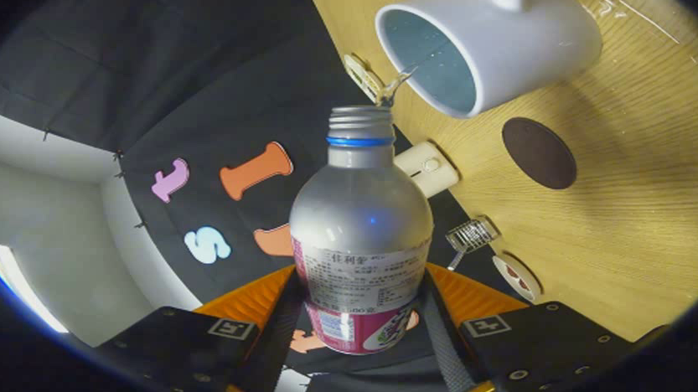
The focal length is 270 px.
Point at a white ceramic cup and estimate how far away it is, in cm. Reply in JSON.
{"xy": [502, 33], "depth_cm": 6.1}
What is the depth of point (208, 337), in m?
0.063
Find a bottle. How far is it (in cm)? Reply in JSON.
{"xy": [361, 220], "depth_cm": 9.6}
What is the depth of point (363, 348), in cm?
11.7
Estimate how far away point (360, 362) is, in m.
0.854
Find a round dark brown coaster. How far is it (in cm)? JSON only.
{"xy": [535, 147], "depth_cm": 19.6}
